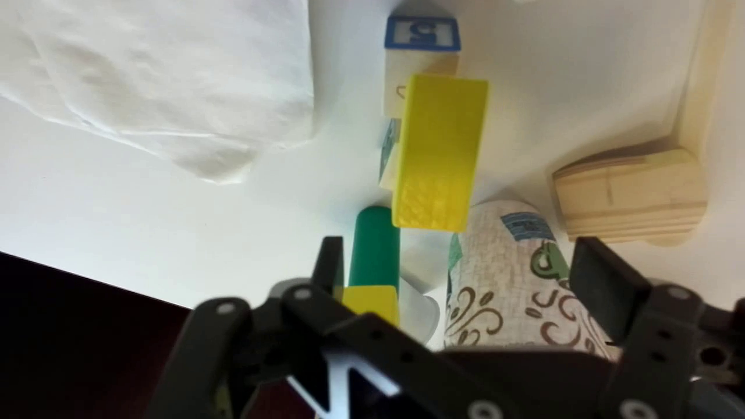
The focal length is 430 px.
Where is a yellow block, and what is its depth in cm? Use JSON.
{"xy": [446, 99], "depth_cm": 15.0}
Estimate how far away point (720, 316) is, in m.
0.114
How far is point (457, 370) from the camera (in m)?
0.078
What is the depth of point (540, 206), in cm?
25.3
